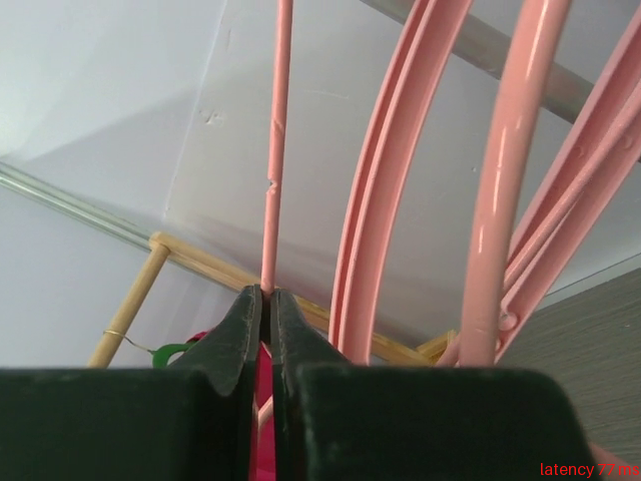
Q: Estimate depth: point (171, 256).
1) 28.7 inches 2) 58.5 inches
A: 1
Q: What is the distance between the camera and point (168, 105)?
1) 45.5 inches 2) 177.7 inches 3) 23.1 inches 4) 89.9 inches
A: 3
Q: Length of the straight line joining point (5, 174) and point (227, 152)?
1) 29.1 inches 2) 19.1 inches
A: 2
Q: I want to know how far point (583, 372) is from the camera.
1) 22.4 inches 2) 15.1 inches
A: 1
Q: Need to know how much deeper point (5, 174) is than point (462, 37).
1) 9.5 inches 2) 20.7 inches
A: 2
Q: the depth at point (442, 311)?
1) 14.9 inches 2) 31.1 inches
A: 2
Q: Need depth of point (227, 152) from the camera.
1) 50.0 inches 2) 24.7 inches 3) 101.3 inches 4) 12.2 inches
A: 2
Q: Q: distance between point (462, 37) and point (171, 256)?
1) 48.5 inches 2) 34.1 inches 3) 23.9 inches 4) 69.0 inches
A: 3
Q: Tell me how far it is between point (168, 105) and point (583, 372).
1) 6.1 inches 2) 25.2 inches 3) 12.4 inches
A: 2
